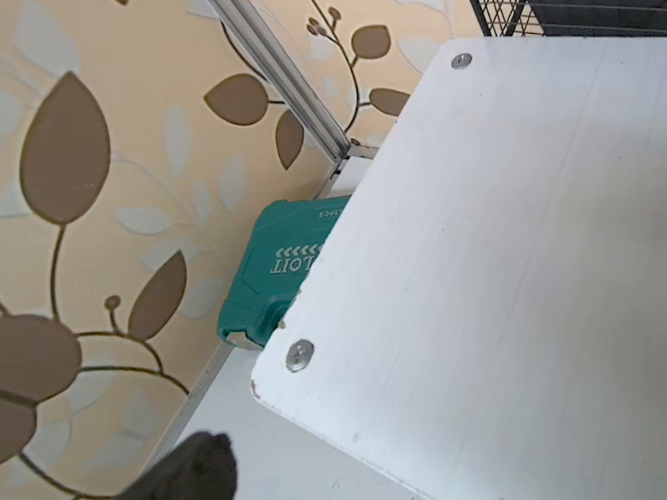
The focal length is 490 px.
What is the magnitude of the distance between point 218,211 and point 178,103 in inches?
6.09

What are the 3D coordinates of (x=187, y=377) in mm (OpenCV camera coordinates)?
(-195, 163, 793)

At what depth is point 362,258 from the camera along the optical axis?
0.217 meters

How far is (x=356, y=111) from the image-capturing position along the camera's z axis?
71.5 centimetres

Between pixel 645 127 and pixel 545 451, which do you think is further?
pixel 645 127

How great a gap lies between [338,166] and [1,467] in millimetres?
532

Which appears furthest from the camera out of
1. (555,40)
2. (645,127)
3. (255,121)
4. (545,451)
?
(255,121)

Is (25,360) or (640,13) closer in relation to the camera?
(640,13)

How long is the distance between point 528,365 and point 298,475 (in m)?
0.478

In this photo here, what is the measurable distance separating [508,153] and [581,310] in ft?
0.249

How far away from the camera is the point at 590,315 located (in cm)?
15.3

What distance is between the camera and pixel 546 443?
0.475 ft

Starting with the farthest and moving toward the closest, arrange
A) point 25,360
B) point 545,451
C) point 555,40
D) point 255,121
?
1. point 255,121
2. point 25,360
3. point 555,40
4. point 545,451

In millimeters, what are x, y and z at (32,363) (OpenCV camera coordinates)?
(-314, 108, 645)

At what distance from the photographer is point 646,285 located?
14.6cm

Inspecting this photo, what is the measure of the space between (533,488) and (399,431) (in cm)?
4.8

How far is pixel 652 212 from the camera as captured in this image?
0.510 feet

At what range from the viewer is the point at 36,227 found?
616 millimetres

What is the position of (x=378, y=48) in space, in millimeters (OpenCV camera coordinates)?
(55, -227, 567)

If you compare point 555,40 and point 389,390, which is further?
point 555,40

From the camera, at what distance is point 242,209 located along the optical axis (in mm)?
792

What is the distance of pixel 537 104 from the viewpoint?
205 mm

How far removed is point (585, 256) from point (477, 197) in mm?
53
